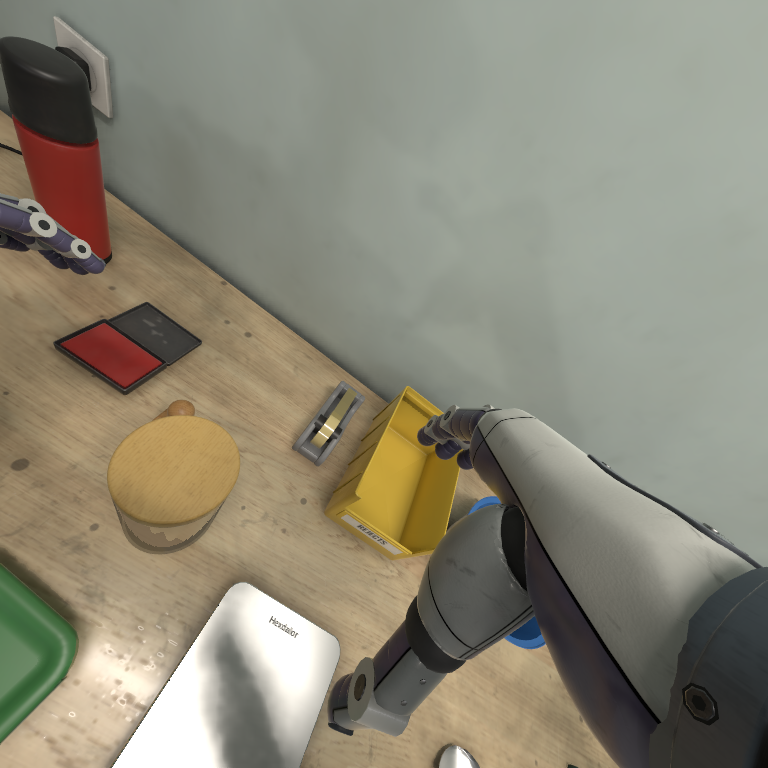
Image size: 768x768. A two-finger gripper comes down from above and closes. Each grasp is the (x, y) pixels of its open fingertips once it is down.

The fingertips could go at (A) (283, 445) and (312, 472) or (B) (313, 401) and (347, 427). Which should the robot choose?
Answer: B

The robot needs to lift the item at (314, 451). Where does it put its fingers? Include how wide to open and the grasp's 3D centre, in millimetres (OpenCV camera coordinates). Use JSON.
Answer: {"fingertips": [[314, 410], [345, 434]], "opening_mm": 68, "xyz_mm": [-94, 67, 549]}

